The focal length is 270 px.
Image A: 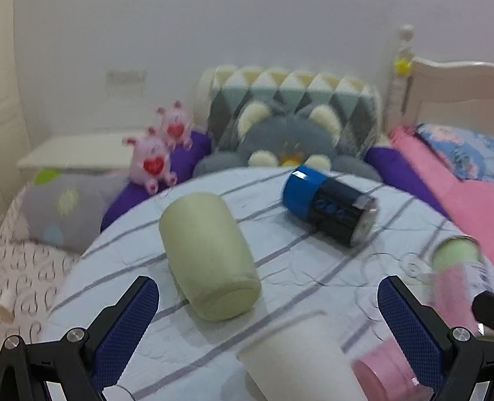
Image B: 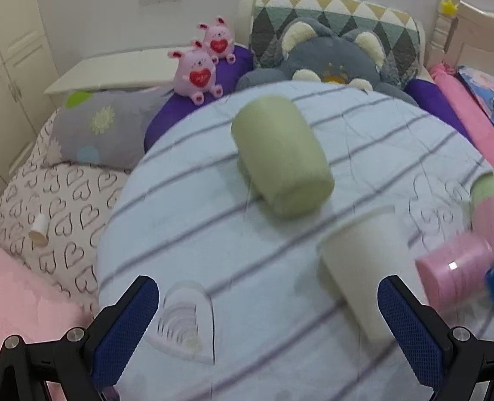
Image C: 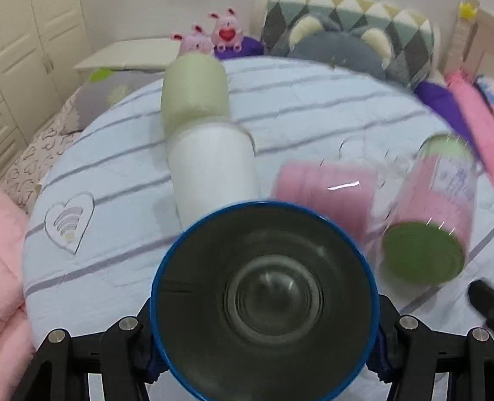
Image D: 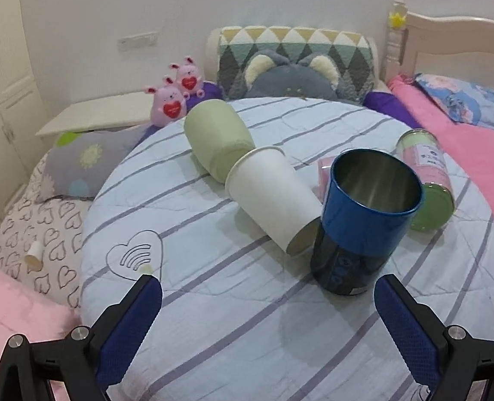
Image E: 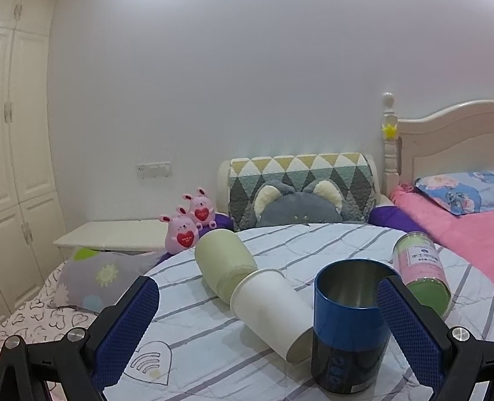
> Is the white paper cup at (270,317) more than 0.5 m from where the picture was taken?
no
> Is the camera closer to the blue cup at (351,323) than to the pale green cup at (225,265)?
yes
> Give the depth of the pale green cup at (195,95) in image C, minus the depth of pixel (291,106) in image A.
-0.711 m
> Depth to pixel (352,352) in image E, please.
0.158 m
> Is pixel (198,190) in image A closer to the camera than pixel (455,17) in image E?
yes
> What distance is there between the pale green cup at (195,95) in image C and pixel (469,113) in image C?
0.919 m
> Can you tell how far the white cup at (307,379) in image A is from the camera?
0.131 m
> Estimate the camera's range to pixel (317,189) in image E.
1.070 m
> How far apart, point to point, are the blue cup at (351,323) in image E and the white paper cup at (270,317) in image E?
0.099 m
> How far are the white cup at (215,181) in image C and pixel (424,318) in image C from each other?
0.181 m
